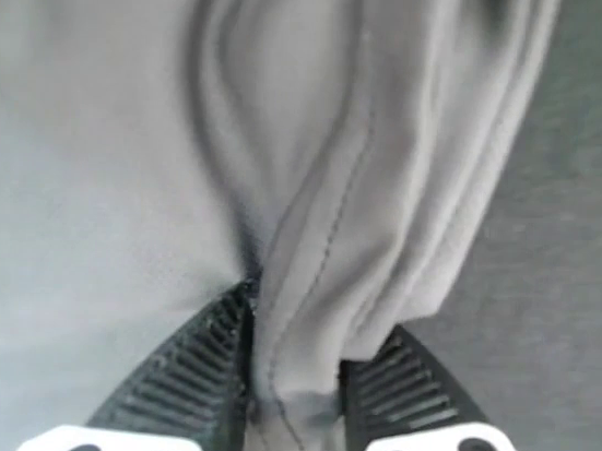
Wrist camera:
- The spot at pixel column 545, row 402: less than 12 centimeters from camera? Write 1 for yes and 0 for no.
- 0
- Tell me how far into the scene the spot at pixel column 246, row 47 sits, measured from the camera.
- In camera coordinates, the spot at pixel column 246, row 47 has a depth of 10.5 centimeters.
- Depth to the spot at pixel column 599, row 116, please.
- The range from the camera to the spot at pixel column 599, row 116 is 11.7 centimeters.
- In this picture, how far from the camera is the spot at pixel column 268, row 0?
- From the look of it, the spot at pixel column 268, row 0 is 10.2 centimeters from the camera.
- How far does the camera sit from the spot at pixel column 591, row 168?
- The z-distance from the camera to the spot at pixel column 591, row 168 is 12.2 centimeters.
